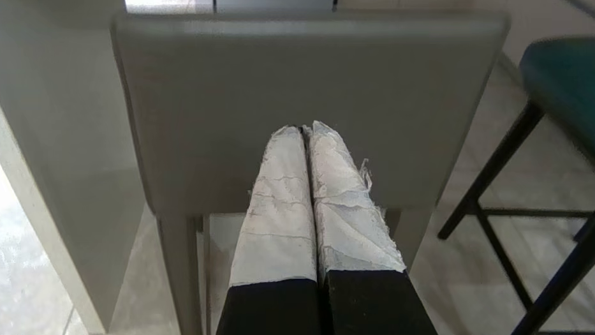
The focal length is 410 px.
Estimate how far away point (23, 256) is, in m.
1.06
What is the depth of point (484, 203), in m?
1.26
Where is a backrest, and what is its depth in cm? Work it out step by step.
Pixel: (381, 73)
Edge pixels: (129, 114), (474, 111)
Apparent span = √((474 - 129)² + (114 - 111)²) = 345 px
Real span ≈ 34.9 cm
Distance = focal length · real span / apparent span = 410 · 34.9 / 345 = 41.5 cm
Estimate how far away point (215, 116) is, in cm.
40.7
